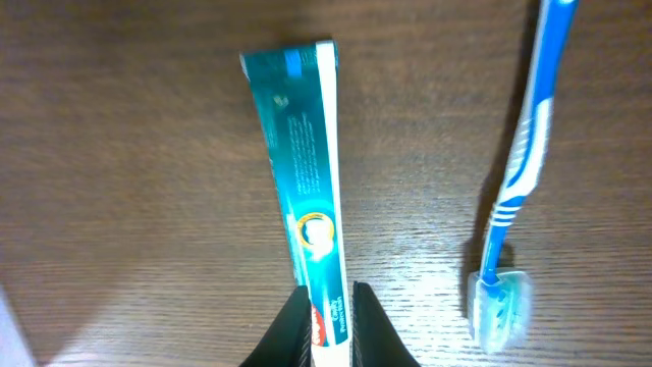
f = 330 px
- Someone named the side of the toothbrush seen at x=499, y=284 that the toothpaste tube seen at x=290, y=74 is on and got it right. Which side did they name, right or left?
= left
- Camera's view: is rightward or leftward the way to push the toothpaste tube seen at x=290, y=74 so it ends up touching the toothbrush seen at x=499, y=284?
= rightward
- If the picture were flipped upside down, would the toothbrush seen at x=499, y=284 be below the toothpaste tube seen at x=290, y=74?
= no
